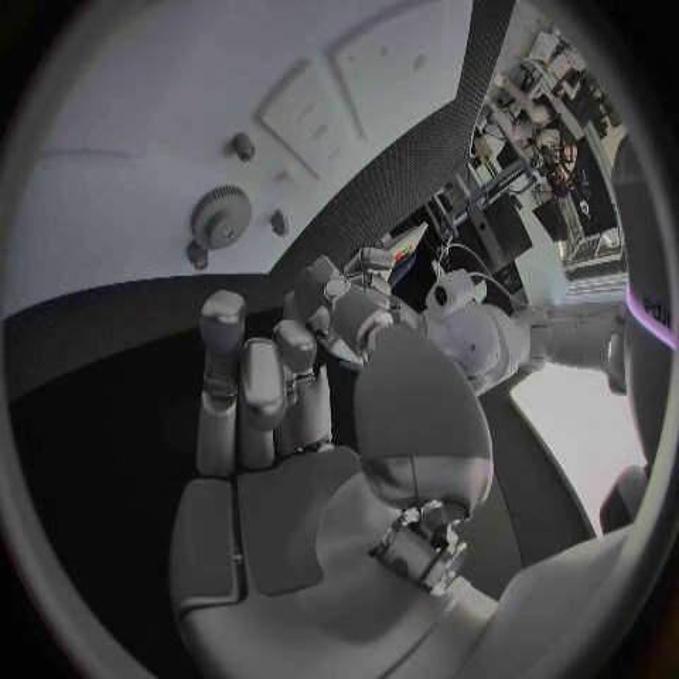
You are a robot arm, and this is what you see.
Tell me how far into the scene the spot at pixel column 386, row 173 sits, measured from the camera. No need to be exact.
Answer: ~272 mm.
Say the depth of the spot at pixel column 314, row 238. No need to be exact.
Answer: ~339 mm.
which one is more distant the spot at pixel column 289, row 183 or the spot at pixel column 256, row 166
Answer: The spot at pixel column 289, row 183.
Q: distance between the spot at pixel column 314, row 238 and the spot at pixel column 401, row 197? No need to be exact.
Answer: ~235 mm.
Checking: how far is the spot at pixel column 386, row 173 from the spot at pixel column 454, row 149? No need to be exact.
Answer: ~203 mm.
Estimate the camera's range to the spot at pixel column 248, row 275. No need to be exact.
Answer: ~291 mm.
